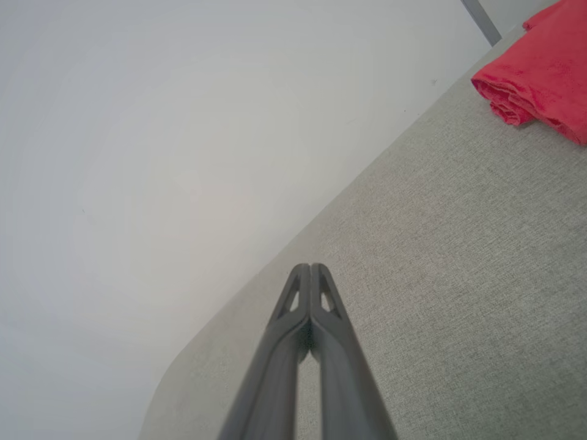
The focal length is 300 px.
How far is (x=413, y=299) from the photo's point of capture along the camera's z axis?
216 millimetres

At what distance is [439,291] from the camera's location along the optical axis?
0.662ft

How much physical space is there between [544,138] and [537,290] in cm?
11.6

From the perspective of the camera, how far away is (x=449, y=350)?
177mm

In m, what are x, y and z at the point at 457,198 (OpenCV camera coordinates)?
(0.131, -0.017, 0.235)

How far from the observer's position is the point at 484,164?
233 millimetres

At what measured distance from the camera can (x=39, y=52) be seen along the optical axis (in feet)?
1.37

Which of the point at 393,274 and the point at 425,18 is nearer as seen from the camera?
the point at 393,274

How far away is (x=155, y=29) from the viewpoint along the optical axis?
41.9 centimetres

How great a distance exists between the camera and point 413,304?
0.21 metres

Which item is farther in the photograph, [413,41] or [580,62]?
[413,41]

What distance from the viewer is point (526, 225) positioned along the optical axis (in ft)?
0.58

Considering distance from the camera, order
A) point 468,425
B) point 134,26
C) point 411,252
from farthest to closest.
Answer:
point 134,26 > point 411,252 > point 468,425

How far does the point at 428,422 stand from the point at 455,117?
0.28 m

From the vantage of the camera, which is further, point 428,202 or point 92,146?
point 92,146

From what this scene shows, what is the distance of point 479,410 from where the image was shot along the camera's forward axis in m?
0.15

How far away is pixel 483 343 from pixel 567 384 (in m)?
0.04

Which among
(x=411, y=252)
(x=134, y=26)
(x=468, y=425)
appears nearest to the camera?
(x=468, y=425)

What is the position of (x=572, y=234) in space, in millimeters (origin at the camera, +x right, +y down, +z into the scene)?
(153, 8, 156)

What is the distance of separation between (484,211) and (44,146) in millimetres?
620

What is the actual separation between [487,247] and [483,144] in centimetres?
10.6

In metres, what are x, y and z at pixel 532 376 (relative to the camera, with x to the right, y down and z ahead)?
(0.117, 0.077, 0.139)

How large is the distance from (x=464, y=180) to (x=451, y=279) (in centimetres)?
9.0
